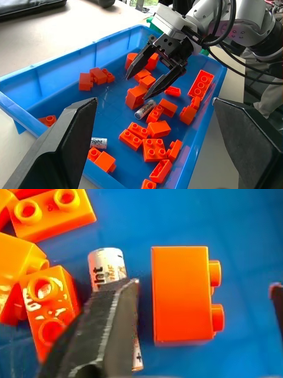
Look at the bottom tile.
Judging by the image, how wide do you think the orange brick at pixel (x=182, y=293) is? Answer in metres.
0.019 m.
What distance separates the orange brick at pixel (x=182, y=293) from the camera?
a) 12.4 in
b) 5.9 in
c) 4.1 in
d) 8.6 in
c
